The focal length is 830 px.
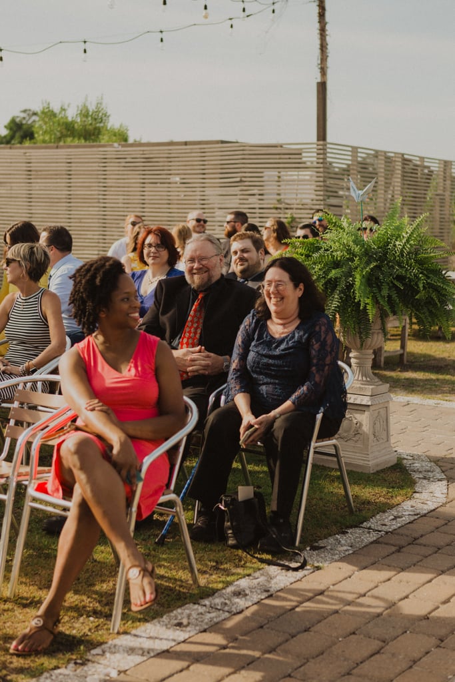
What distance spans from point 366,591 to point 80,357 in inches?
66.6

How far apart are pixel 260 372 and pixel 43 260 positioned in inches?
71.4

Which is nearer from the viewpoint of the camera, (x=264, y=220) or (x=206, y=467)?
(x=206, y=467)

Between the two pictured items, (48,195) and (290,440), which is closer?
(290,440)

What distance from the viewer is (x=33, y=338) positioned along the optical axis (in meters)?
5.60

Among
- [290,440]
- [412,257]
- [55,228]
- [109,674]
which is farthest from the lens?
[55,228]

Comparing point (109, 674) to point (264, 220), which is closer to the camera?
point (109, 674)

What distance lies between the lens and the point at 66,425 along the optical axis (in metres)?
3.76

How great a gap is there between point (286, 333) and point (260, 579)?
1.42 m

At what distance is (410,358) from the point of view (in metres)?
11.7

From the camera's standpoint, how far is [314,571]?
4.02 m

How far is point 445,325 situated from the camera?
5.62m

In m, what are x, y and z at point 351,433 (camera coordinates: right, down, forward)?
(0.88, 0.66, 5.89)

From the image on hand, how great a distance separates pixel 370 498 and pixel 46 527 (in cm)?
201

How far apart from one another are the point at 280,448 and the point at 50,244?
3363mm

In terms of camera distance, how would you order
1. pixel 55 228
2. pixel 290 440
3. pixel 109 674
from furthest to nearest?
pixel 55 228 → pixel 290 440 → pixel 109 674

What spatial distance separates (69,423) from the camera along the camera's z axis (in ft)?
12.0

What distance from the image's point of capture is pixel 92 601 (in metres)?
3.61

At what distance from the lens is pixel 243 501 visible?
14.2ft

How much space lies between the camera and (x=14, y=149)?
2058cm

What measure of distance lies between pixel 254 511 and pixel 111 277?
4.83ft

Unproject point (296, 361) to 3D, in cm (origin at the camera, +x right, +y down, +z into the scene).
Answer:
(38, 11, 459)

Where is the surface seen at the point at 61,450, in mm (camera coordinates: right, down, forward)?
(-687, 454, 3428)
